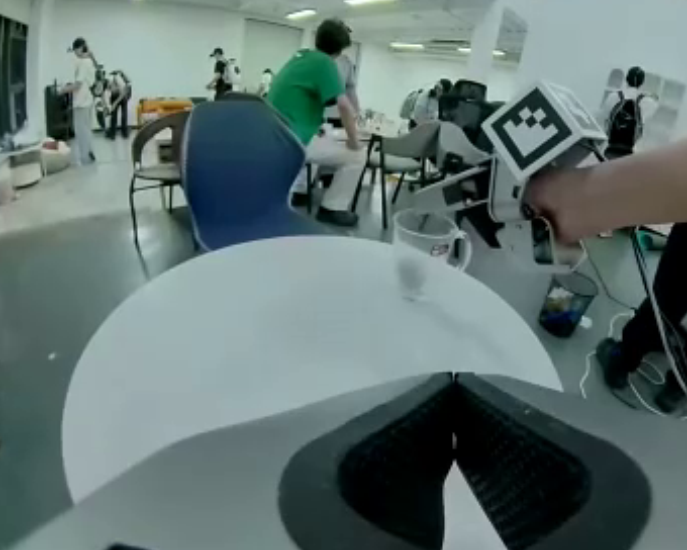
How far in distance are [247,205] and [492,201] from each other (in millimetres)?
1021

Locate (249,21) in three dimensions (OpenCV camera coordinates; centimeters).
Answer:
(-219.4, -469.8, 495.0)

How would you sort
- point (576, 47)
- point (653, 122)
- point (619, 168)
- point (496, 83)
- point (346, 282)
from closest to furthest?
point (619, 168) → point (346, 282) → point (653, 122) → point (576, 47) → point (496, 83)

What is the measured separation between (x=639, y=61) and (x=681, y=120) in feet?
2.986

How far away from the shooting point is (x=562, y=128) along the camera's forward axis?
0.545 feet

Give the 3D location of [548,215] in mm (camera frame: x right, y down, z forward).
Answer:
(176, -49, 221)

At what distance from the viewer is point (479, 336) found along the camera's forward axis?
396 millimetres

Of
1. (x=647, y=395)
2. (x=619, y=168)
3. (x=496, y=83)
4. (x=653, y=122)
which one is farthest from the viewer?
(x=496, y=83)

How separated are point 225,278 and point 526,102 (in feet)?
1.412

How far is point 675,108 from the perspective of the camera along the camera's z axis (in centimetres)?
172.4

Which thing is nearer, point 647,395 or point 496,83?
point 647,395

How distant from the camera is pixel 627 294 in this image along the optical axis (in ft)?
5.046

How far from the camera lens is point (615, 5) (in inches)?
70.57

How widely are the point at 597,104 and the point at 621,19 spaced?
119.7cm

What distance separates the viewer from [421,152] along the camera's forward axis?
192.3cm

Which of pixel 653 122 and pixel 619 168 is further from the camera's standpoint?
pixel 653 122

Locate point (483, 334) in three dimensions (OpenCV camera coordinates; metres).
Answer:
(0.189, 0.089, 0.396)

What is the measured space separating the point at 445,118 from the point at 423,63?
4.817 m

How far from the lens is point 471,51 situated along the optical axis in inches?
118.97

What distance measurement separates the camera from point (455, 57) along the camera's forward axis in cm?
519.1

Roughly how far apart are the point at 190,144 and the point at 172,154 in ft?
4.344

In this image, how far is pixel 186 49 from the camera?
4.822m

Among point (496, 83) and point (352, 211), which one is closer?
point (352, 211)
